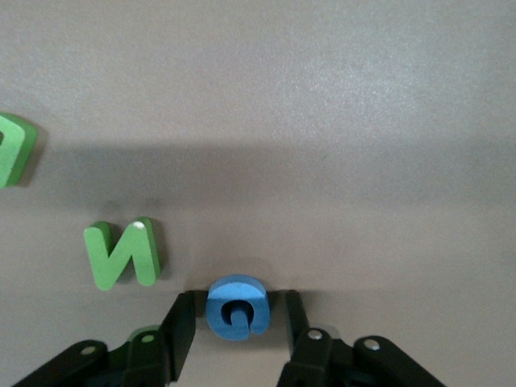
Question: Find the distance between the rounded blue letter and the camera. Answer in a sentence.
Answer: I'd say 150 mm.

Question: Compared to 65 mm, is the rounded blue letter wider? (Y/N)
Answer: N

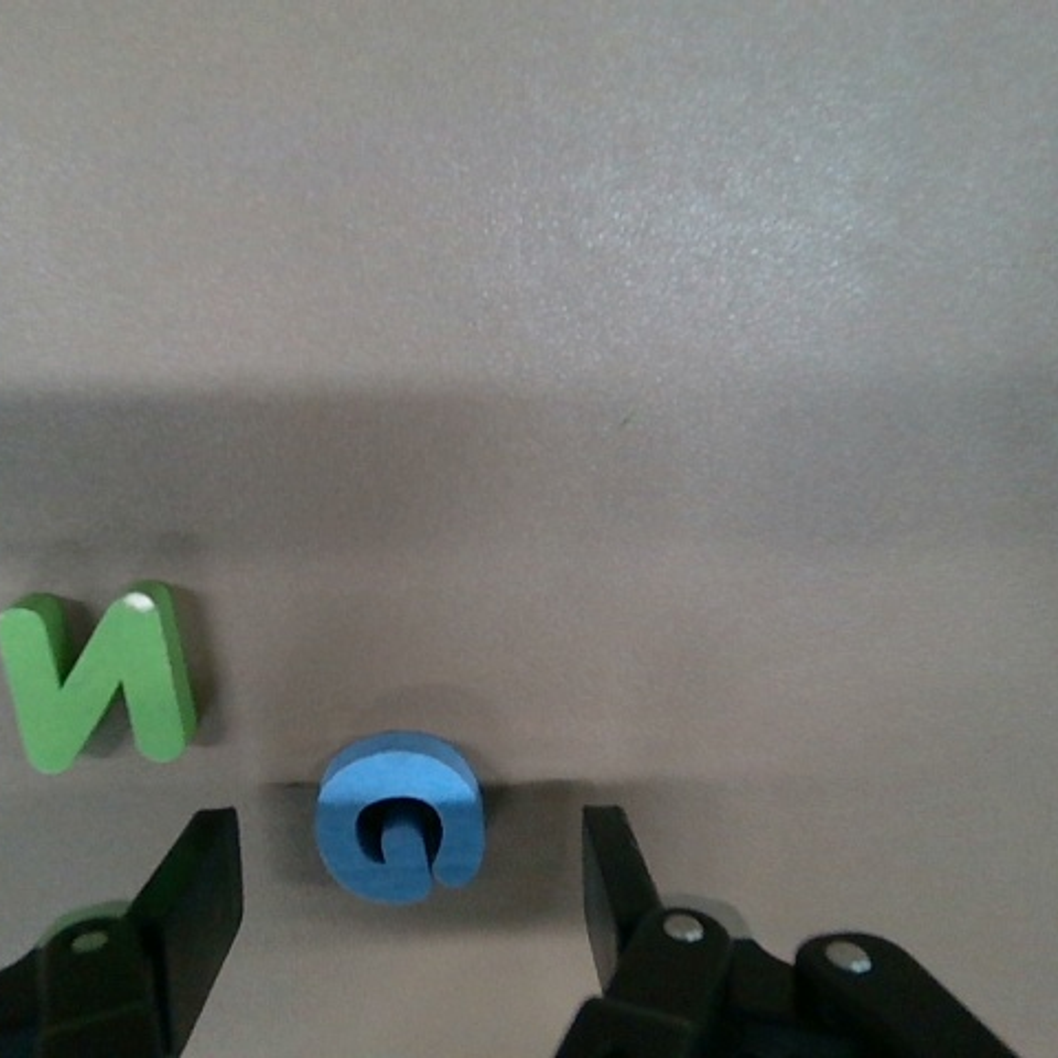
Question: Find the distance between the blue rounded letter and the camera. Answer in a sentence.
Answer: I'd say 158 mm.

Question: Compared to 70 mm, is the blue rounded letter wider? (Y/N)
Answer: N

